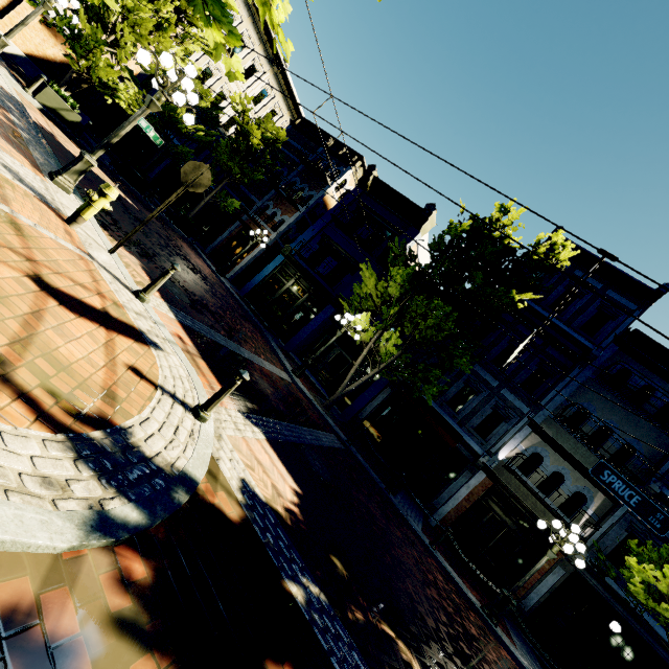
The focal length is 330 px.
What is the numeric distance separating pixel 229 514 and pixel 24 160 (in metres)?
7.60

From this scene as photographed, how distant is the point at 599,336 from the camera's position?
1513 centimetres

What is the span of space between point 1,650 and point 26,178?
6889 millimetres

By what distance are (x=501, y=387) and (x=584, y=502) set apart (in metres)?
5.30

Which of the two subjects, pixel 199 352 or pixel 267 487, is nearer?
pixel 267 487

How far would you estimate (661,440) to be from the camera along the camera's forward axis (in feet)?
43.8

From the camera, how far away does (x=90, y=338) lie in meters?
3.84

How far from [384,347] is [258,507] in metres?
9.15

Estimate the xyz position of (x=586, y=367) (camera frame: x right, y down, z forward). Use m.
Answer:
(11.13, 1.45, 14.74)

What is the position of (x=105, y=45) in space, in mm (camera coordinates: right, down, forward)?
(-8076, -10173, 11773)

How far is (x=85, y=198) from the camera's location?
27.5 feet

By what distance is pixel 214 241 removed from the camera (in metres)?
23.1

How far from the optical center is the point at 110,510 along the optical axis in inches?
93.7

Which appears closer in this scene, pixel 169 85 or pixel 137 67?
pixel 169 85

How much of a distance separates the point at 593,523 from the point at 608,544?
737mm

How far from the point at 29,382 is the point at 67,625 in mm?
1804

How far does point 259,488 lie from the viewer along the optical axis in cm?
453

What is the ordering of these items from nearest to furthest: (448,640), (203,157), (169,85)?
(448,640)
(169,85)
(203,157)

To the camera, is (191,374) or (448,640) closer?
(191,374)

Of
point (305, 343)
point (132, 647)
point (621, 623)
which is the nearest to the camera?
point (132, 647)

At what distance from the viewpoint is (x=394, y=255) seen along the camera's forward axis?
724 inches

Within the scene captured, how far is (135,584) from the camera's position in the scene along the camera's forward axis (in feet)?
7.16

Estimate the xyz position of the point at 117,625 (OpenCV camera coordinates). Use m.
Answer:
(-1.25, 1.68, 1.93)
